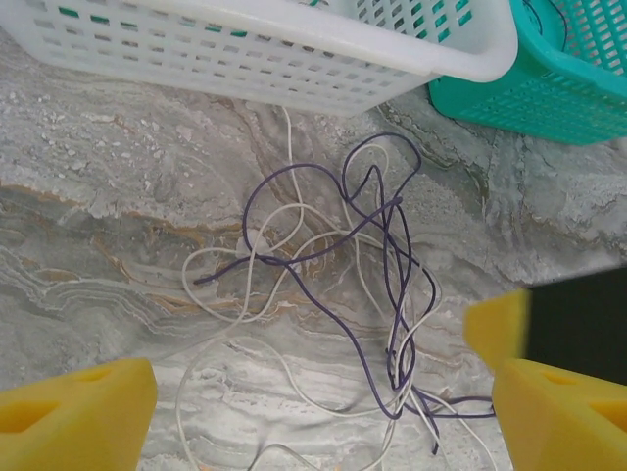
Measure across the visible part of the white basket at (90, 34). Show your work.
Real size ≈ 23.4 cm
Edges: (35, 57), (514, 57)
Size in the image = 514 - 35 = 479 px
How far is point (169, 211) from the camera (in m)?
0.203
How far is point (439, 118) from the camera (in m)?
0.312
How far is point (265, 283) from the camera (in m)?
0.213
